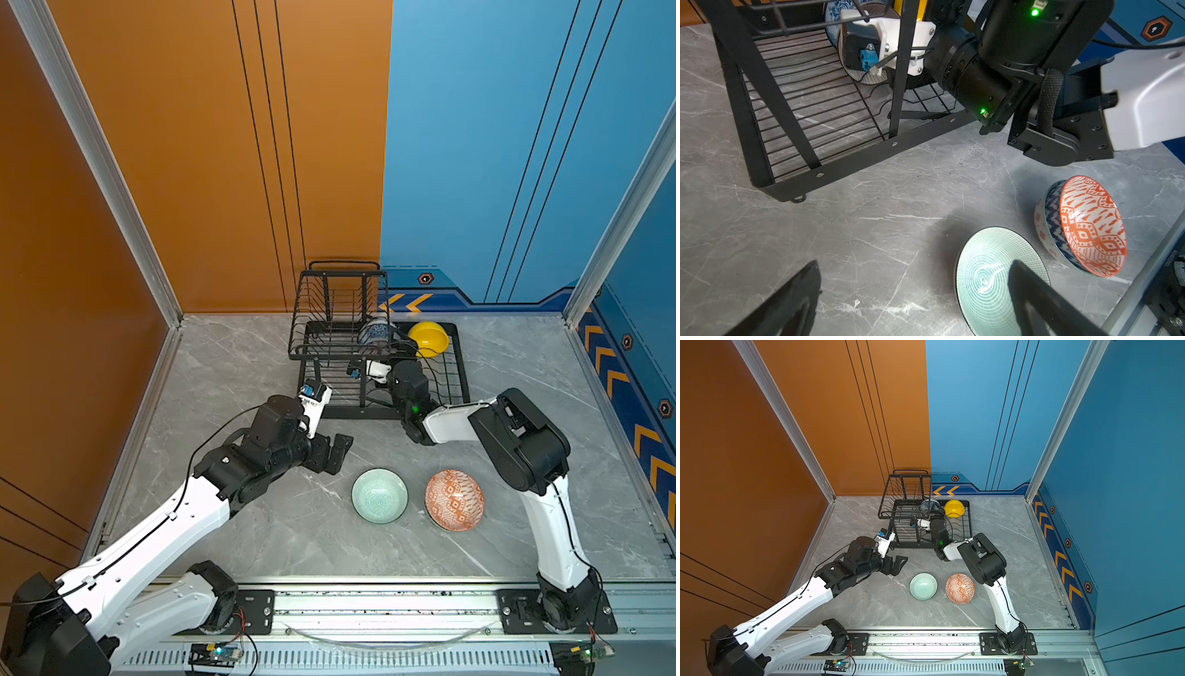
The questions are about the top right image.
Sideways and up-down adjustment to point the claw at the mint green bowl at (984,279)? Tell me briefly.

Roughly 9.1cm to the right and 15.6cm down.

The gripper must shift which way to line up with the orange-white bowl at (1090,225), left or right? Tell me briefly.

Pretty sure it's right.

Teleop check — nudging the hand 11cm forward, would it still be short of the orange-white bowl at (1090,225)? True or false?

True

